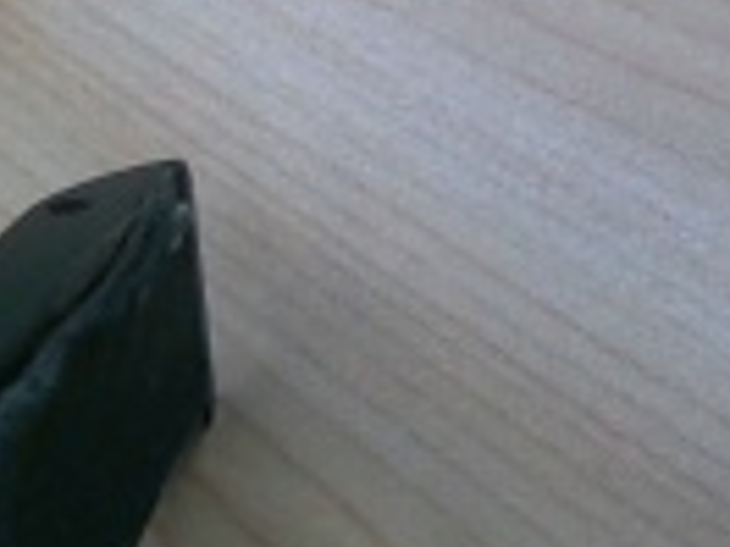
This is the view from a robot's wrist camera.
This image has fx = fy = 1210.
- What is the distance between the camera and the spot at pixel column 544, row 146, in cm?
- The camera is 11.4 cm from the spot at pixel column 544, row 146.
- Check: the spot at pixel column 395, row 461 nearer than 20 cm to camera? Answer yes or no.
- Yes.
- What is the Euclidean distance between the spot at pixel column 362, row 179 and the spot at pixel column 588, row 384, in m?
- About 0.029 m.
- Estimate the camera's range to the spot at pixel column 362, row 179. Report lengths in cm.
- Looks like 11.5 cm.
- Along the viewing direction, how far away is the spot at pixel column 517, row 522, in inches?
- Roughly 4.0 in from the viewpoint.
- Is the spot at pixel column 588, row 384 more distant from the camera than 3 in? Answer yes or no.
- Yes.
